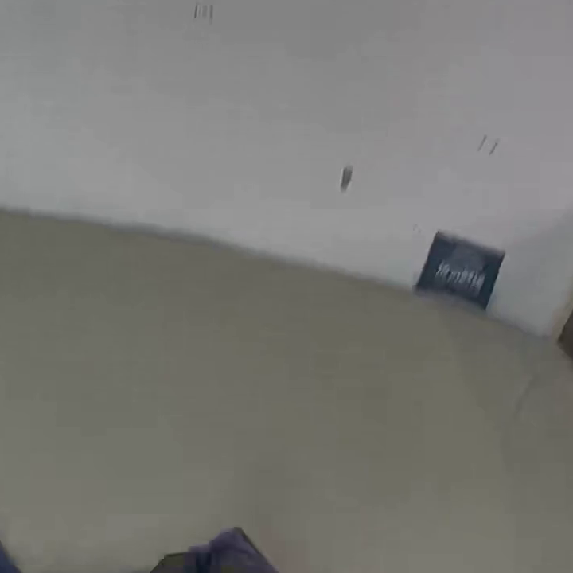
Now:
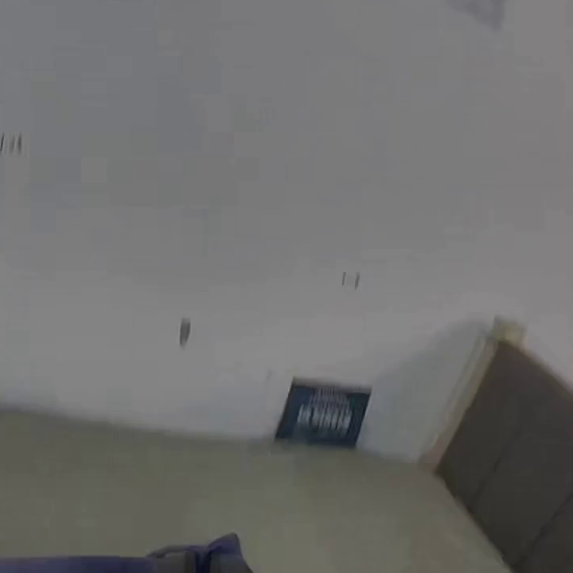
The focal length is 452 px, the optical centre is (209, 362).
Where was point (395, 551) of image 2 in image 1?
[517, 376]
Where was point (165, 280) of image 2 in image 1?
[331, 134]
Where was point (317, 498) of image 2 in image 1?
[452, 328]
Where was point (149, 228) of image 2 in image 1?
[319, 90]
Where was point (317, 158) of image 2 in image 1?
[456, 43]
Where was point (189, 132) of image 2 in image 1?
[351, 16]
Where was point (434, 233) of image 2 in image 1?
[558, 116]
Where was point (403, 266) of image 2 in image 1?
[532, 142]
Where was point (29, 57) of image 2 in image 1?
out of view
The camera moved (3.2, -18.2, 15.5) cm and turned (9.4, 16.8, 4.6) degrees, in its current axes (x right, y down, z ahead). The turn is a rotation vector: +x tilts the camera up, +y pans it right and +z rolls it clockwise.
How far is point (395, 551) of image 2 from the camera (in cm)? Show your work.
In image 1: (517, 376)
Lens distortion: too large to triangulate
Depth by eye ≈ 61.9 cm
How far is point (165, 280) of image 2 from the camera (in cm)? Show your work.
In image 1: (331, 134)
Lens distortion: too large to triangulate
Depth by eye ≈ 74.1 cm
